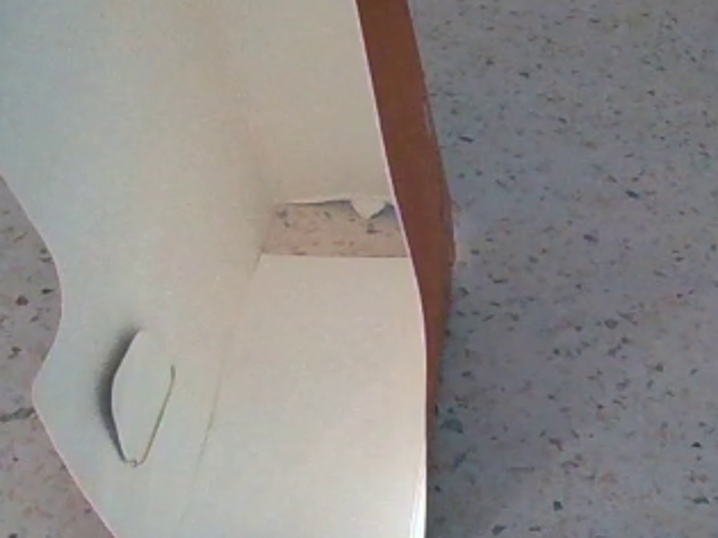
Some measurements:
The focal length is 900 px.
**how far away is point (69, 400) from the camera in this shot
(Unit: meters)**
0.17 m

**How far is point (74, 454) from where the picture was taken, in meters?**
0.17 m

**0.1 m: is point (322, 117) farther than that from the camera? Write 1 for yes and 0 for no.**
1

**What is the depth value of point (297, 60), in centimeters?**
23 cm

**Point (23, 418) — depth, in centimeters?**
22 cm

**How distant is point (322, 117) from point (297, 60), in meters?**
0.02 m

